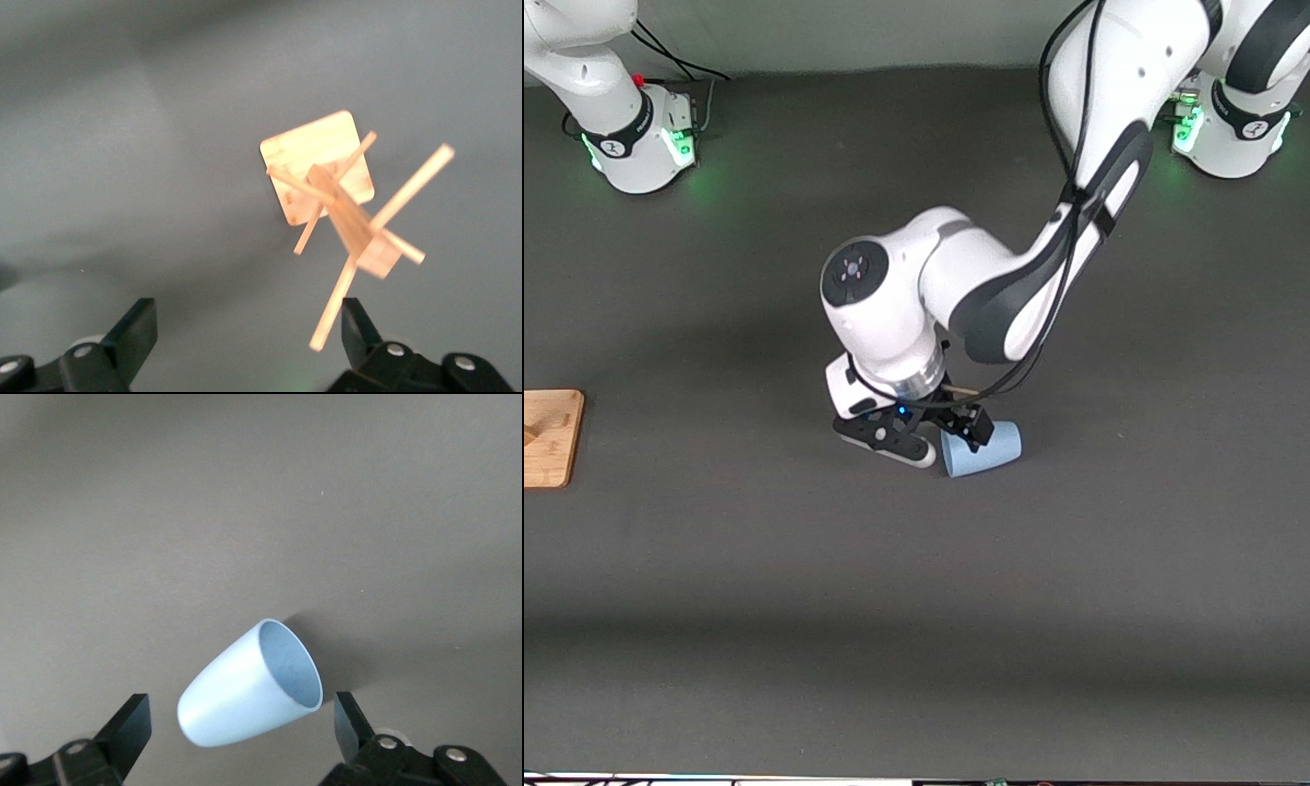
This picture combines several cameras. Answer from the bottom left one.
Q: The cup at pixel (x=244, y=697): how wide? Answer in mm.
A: The cup at pixel (x=244, y=697): about 62 millimetres.
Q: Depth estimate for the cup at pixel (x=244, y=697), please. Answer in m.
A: It's about 0.205 metres away.
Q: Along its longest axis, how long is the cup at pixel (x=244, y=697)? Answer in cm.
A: Looks like 11.1 centimetres.
